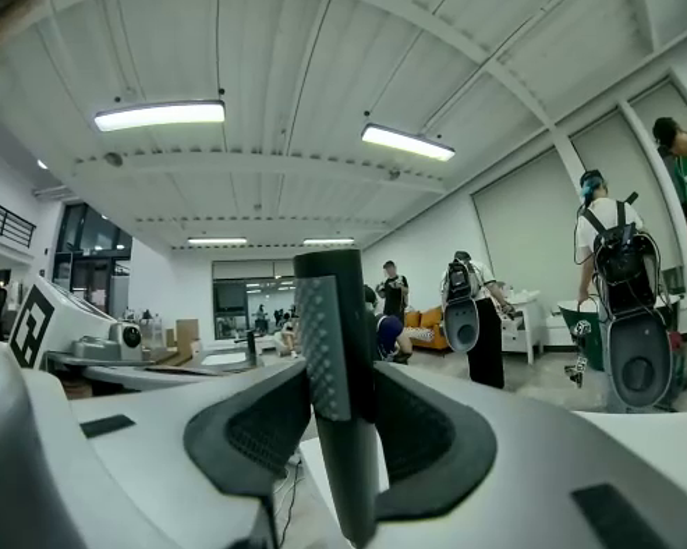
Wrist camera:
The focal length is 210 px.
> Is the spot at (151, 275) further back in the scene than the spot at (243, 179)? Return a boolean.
True
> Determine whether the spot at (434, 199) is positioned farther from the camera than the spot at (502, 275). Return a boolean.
True
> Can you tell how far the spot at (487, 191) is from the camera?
2.87 m
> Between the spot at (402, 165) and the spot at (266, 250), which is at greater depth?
The spot at (266, 250)
